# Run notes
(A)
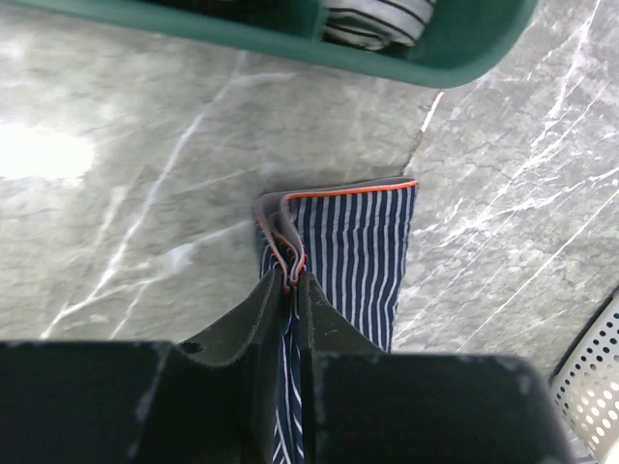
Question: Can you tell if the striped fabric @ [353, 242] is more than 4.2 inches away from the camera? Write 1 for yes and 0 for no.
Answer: 1

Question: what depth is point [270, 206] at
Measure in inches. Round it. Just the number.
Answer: 8

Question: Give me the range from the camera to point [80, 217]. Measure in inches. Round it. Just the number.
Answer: 7

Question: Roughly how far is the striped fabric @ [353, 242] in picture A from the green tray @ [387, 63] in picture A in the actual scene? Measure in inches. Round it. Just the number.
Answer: 5

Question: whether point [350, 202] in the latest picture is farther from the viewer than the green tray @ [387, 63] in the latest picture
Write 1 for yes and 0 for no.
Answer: 1

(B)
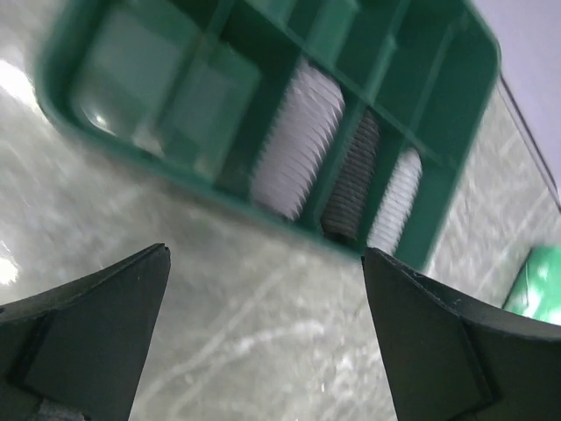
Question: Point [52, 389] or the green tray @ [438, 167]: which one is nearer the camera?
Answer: point [52, 389]

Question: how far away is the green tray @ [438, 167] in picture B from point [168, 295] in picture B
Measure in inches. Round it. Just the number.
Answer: 11

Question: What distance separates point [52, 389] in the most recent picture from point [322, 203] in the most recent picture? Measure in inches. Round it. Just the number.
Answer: 8

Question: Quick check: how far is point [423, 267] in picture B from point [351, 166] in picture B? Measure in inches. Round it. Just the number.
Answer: 5

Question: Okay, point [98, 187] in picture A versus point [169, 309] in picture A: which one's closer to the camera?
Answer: point [98, 187] in picture A

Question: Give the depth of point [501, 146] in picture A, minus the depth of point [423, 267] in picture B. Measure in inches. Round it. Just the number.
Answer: -3

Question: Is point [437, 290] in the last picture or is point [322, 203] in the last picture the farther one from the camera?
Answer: point [322, 203] in the last picture

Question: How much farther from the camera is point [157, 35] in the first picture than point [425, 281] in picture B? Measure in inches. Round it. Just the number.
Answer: 2

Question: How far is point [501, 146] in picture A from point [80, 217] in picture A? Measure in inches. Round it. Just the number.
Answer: 10

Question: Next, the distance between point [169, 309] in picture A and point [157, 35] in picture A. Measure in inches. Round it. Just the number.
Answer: 6

